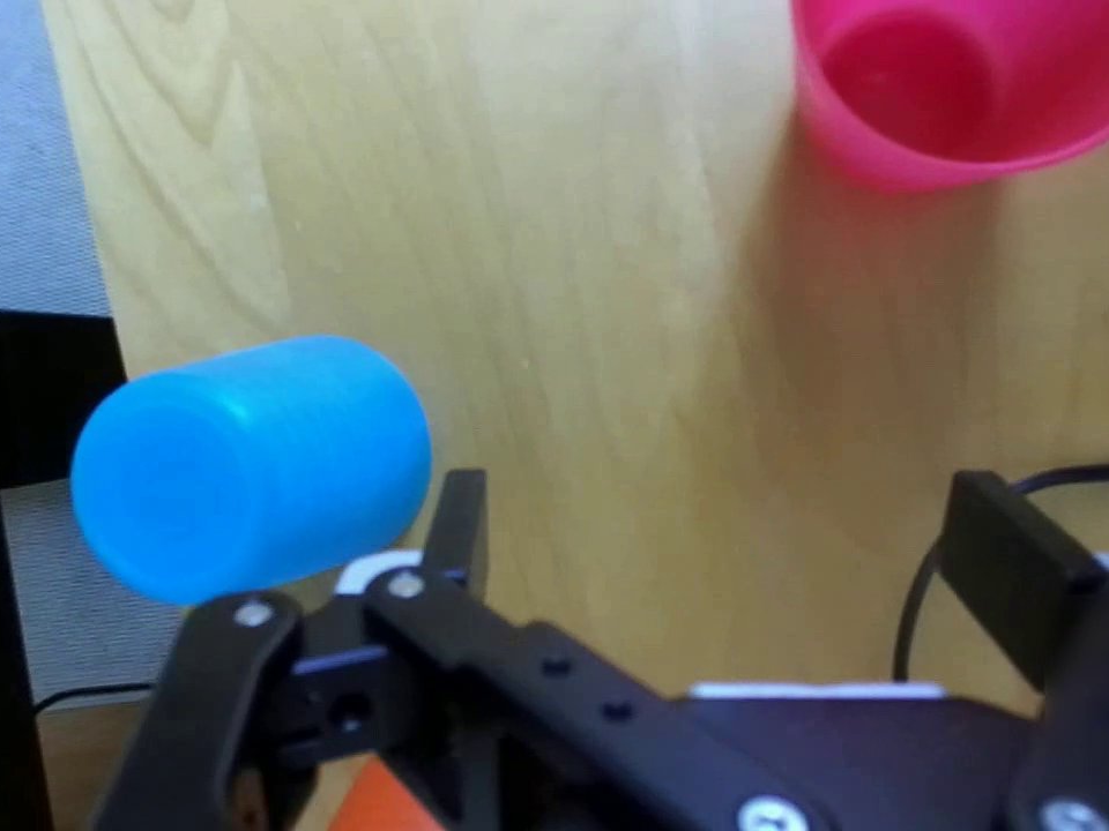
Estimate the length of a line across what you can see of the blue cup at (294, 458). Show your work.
Real size ≈ 10.1 cm
Opposite edges: (76, 514), (427, 425)
Apparent size = √((427 − 76)² + (514 − 425)²) = 362 px
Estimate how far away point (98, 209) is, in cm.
28.8
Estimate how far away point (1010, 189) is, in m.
0.240
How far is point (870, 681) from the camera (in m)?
0.258
